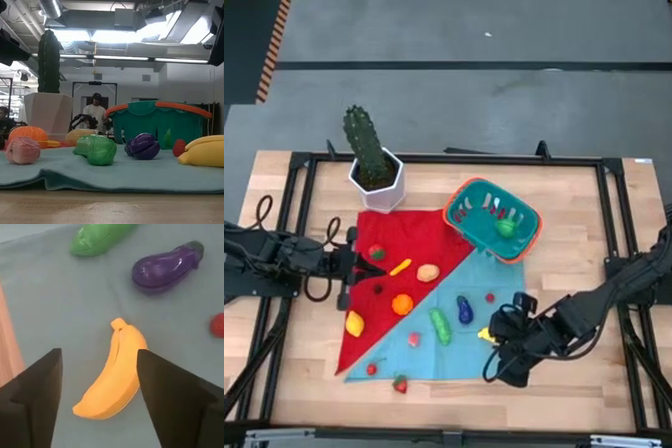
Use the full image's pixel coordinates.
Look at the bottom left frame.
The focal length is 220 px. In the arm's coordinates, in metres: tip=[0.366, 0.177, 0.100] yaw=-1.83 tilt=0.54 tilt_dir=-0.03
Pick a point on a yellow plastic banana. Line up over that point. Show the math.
Yellow plastic banana: pixel (109, 380)
Going straight down, the gripper lands at: (107, 361)
Error right in the picture ≈ 0.001 m
Error up in the picture ≈ -0.015 m
Picture right, in the arm's axes = (cos(yaw), sin(yaw)) = (cos(-1.83), sin(-1.83)) = (-0.256, -0.967)
Picture up, in the arm's axes = (-sin(yaw), cos(yaw)) = (0.967, -0.256)
Move = error right × picture right + error up × picture up = 0.001 × (-0.256, -0.967) + (-0.015) × (0.967, -0.256) = (-0.015, 0.003) m
Target = tip + move = (0.366, 0.177) + (-0.015, 0.003) = (0.351, 0.180) m
Length of the move = √((-0.015)² + 0.003²) = 0.015 m
Already lined up (within 0.02 m)? 0.015 < 0.02, so yes
